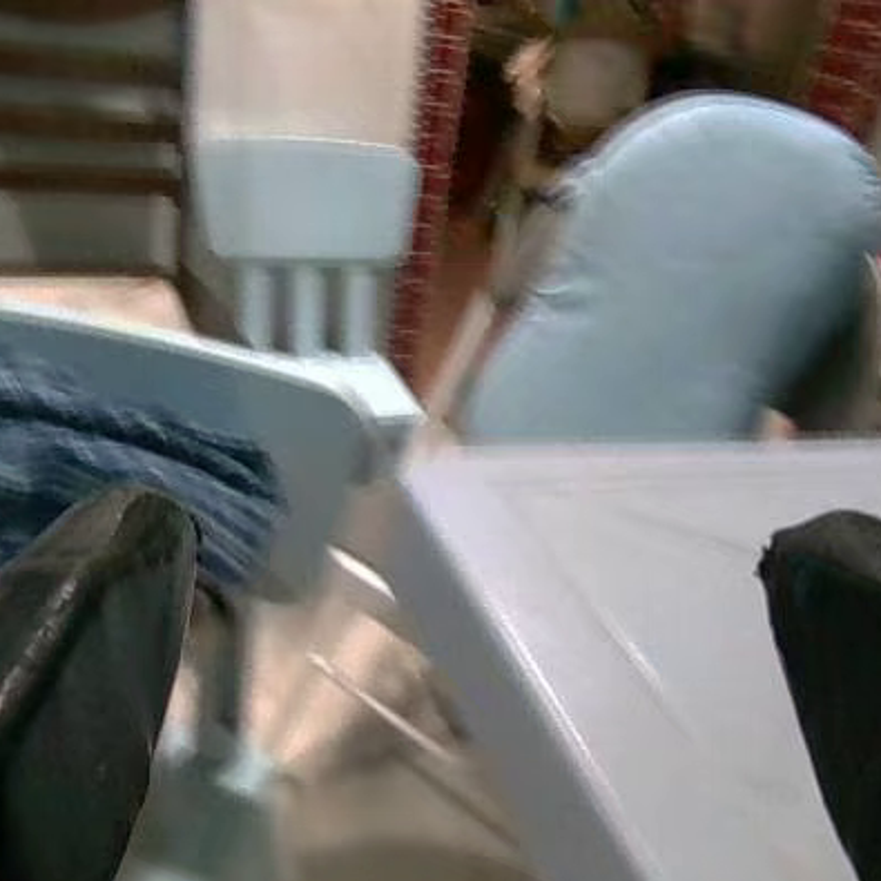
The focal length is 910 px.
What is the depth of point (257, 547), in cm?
47.2
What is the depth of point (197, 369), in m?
0.65
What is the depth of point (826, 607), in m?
0.09
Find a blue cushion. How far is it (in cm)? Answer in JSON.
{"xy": [728, 217], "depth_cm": 84.8}
